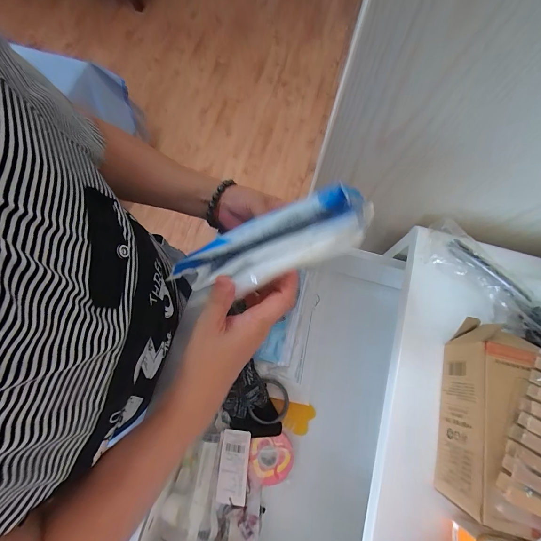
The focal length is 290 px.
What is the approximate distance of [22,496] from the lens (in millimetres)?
211

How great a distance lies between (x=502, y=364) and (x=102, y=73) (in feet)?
5.60

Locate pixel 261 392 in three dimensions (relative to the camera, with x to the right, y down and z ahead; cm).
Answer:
(-1.4, 19.4, 46.6)

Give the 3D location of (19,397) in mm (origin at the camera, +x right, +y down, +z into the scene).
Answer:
(-167, 84, 195)

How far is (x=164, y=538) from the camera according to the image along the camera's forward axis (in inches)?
17.14

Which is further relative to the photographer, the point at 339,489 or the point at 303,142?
the point at 303,142

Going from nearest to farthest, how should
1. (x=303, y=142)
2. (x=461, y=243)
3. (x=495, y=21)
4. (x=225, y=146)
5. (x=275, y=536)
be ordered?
(x=495, y=21), (x=461, y=243), (x=275, y=536), (x=303, y=142), (x=225, y=146)

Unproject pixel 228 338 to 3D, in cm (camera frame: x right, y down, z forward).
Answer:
(-3.7, 6.0, 25.8)

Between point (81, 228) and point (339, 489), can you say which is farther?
point (339, 489)

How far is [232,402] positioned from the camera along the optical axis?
46.0 cm

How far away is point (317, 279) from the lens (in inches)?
21.45

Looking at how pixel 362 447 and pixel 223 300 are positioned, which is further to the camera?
pixel 362 447

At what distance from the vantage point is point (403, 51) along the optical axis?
0.792ft

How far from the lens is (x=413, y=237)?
443 mm

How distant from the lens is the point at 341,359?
20.94 inches

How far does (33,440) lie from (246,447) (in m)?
0.34

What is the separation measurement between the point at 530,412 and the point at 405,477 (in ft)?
0.60

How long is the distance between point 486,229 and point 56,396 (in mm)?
552

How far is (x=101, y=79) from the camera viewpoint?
4.305ft

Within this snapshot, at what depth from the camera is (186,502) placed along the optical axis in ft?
1.43

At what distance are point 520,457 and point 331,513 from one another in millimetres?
335

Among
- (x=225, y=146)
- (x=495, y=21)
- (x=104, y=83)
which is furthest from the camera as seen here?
(x=225, y=146)

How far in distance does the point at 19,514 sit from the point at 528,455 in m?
0.42
